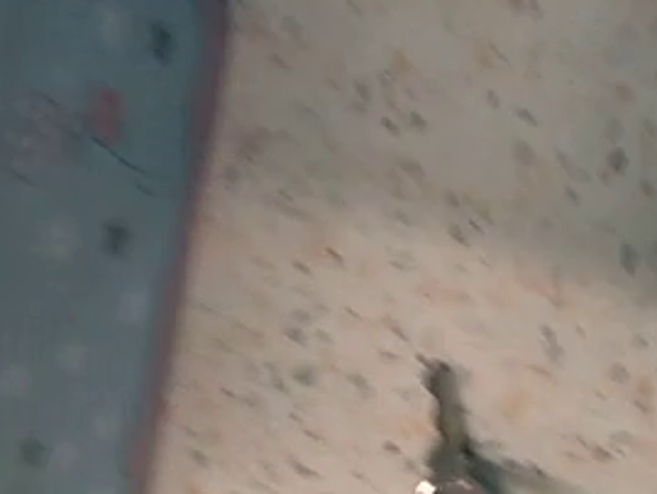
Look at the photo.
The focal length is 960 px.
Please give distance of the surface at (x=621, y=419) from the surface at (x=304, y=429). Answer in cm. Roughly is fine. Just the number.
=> 5
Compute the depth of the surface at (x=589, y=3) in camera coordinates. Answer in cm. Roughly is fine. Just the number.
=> 14
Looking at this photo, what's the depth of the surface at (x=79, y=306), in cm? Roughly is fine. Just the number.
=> 14
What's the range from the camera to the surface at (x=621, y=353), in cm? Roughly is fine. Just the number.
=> 14
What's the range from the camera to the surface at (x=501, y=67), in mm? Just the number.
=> 148
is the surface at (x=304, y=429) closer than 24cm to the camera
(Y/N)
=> Y
